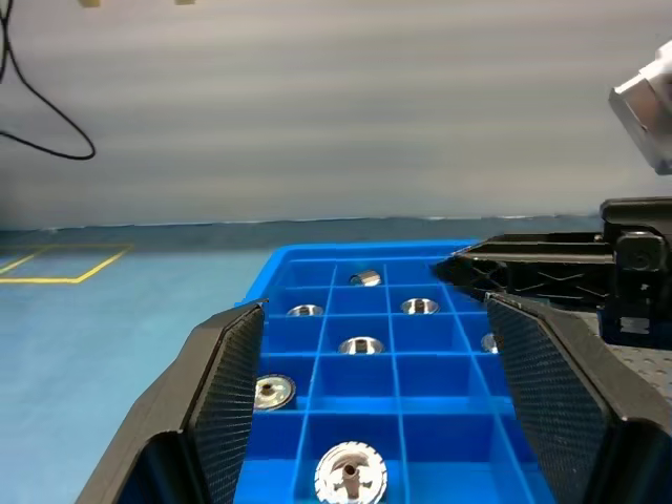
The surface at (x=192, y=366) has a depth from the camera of 0.072m.
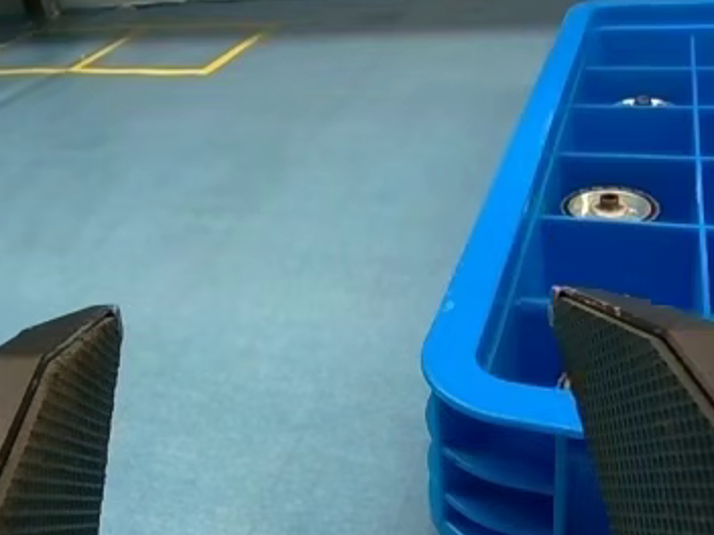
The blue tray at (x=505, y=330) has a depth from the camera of 0.249m.
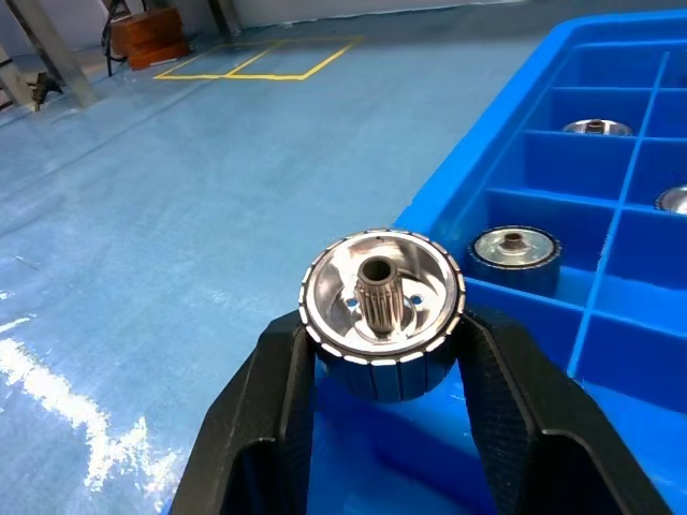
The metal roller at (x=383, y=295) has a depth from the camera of 0.086m.
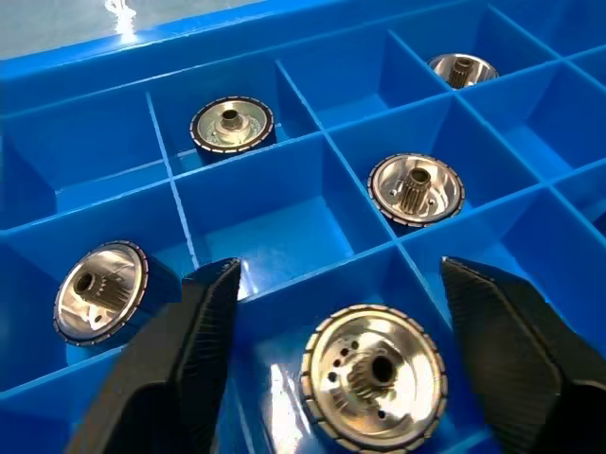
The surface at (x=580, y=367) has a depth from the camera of 0.060m.
